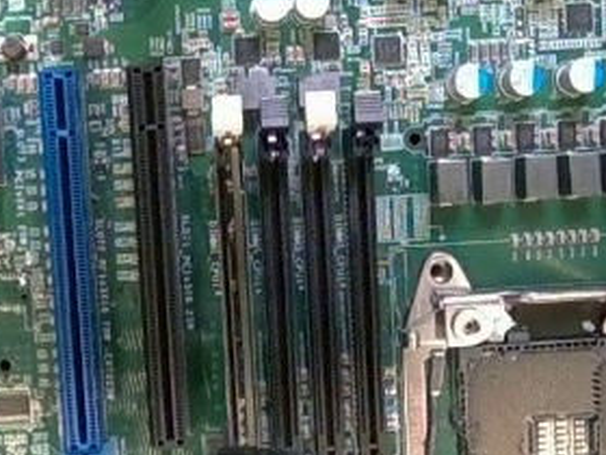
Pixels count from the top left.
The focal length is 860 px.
the point at (18, 271) camera depth (centimetres):
20
the point at (37, 31) camera depth (centimetres):
20
the point at (477, 256) camera depth (centimetres):
22
the point at (529, 1) camera depth (centimetres):
21
the point at (94, 289) camera depth (centimetres):
20
the point at (230, 111) camera depth (centimetres):
19
lens-to-point at (139, 447) distance (centimetres):
21
real distance the point at (139, 447) to the point at (477, 256) (centimetres):
10
